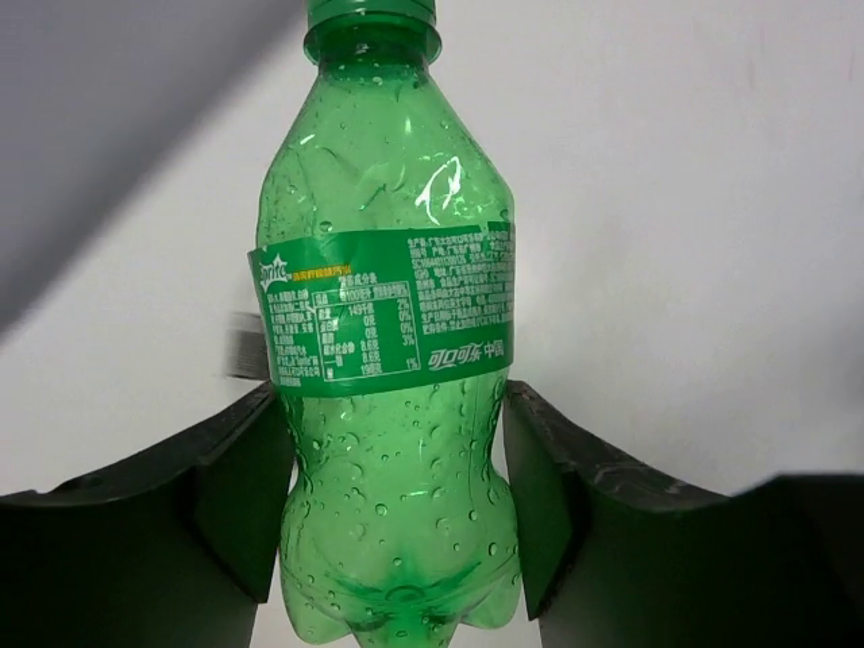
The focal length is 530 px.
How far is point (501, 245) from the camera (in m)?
0.111
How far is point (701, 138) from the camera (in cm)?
35.1
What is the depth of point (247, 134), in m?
0.424
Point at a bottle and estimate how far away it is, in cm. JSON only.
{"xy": [382, 259], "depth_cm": 9.9}
